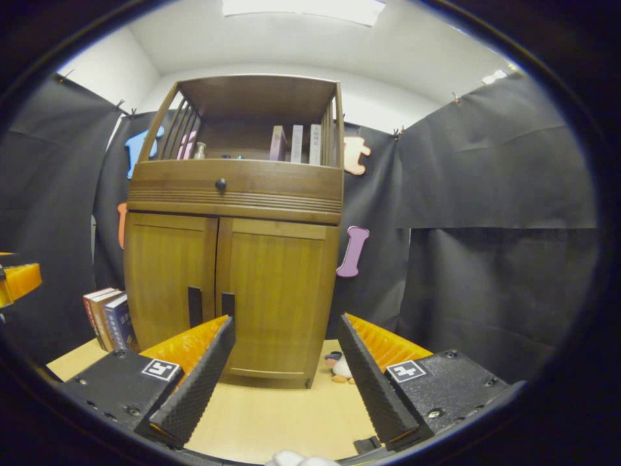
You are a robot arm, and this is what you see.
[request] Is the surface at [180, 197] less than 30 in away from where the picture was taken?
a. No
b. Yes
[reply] b.
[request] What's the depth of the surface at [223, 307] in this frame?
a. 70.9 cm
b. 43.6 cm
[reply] b.
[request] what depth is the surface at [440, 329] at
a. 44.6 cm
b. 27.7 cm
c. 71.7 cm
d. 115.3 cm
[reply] c.
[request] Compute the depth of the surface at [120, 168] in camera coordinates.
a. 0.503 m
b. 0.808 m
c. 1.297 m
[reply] b.
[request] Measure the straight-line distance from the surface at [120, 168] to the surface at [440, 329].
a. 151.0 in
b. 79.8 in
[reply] b.
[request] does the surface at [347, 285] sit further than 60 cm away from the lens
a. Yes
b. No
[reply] a.
